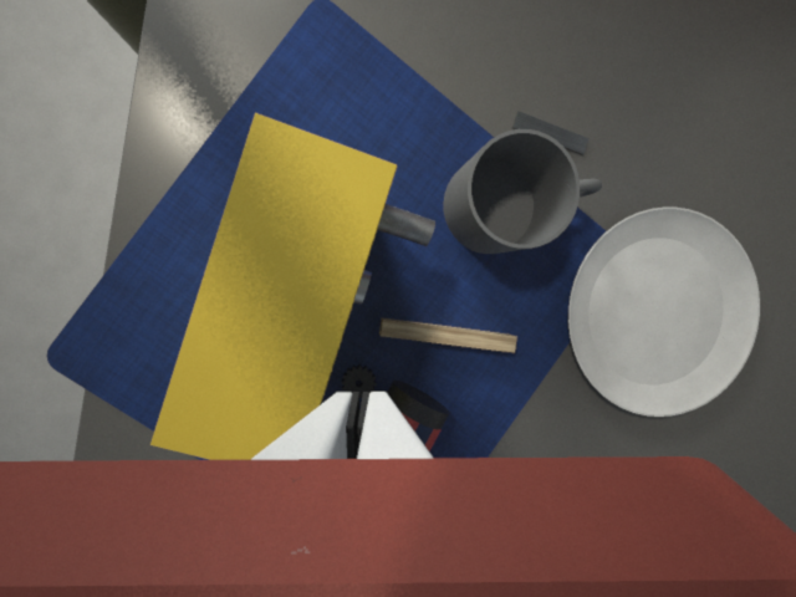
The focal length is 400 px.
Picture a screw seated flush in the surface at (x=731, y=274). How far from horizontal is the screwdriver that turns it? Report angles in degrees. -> 68°
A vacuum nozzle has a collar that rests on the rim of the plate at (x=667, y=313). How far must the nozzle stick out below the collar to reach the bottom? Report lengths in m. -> 0.013 m
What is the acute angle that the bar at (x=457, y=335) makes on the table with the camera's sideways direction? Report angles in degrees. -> 8°
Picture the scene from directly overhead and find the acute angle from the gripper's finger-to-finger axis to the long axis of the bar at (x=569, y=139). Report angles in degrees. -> 18°
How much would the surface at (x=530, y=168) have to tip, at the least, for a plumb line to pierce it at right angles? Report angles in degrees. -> 90°
